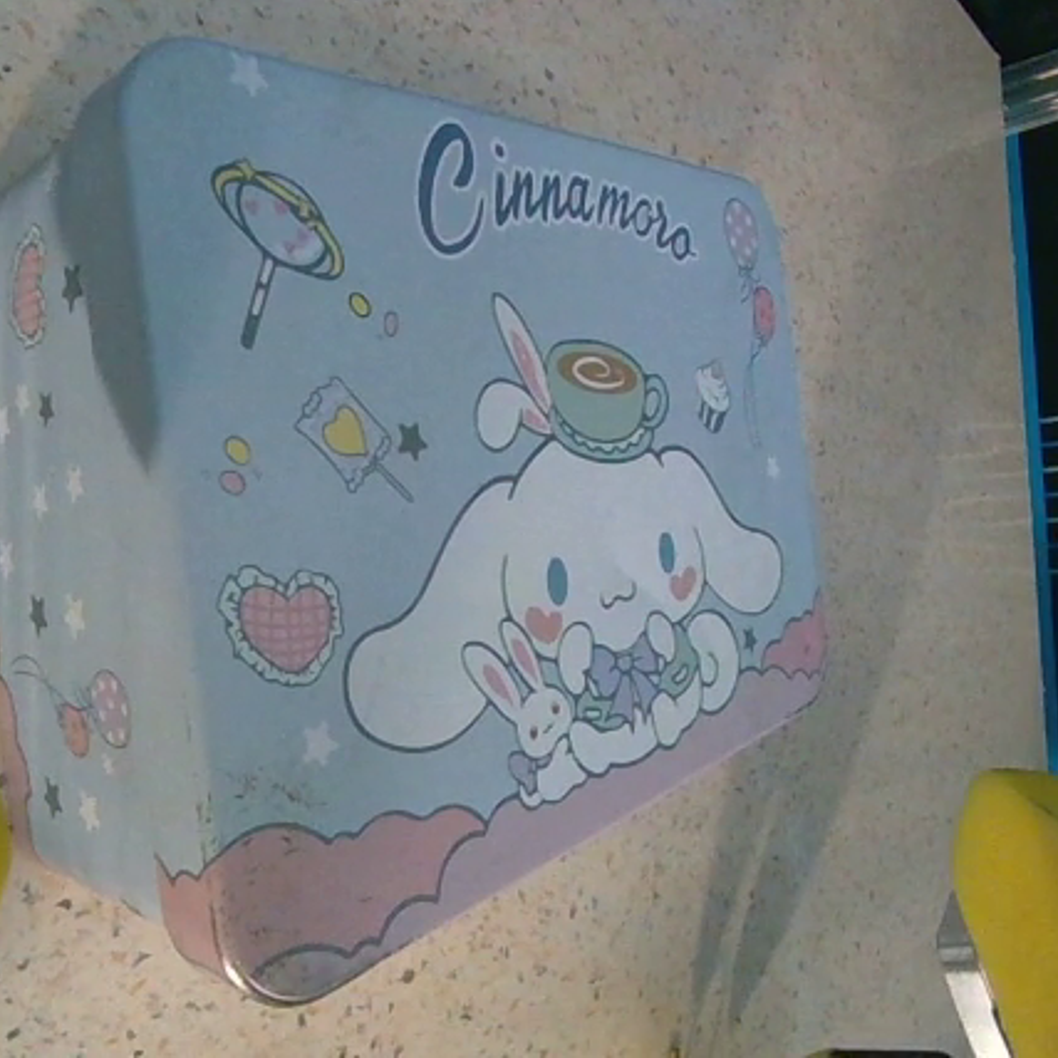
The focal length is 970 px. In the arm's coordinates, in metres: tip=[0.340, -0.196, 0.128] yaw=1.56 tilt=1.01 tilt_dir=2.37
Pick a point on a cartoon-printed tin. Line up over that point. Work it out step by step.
Cartoon-printed tin: at (415, 514)
Going straight down, the gripper lands at: (237, 775)
Offset right in the image ≈ 0.029 m
Offset up in the image ≈ 0.035 m
Image right, in the arm's axes = (cos(yaw), sin(yaw)) = (cos(1.56), sin(1.56)) = (0.011, 1.000)
Image up, in the arm's axes = (-sin(yaw), cos(yaw)) = (-1.000, 0.011)
Move = offset right × image right + offset up × image up = 0.029 × (0.011, 1.000) + 0.035 × (-1.000, 0.011) = (-0.035, 0.029) m
New position = tip + move = (0.340, -0.196) + (-0.035, 0.029) = (0.305, -0.167) m
Distance to move = √((-0.035)² + 0.029²) = 0.045 m
Lined up before moving (within 0.02 m)? 0.045 ≥ 0.02, so no
